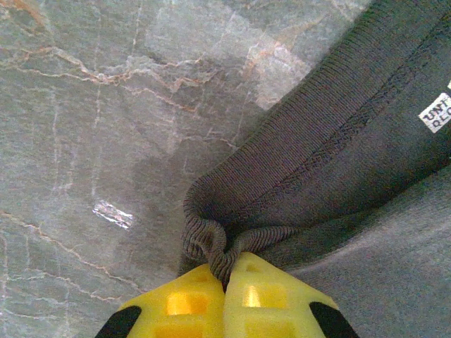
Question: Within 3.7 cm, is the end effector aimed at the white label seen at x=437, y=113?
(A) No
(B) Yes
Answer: A

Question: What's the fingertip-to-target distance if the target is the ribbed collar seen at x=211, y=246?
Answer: 1.4 cm

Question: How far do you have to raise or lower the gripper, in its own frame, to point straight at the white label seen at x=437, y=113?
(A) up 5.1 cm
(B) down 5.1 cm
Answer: A

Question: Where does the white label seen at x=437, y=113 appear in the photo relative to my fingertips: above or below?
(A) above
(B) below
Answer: A

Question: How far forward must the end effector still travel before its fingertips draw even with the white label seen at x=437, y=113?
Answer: 1.6 cm

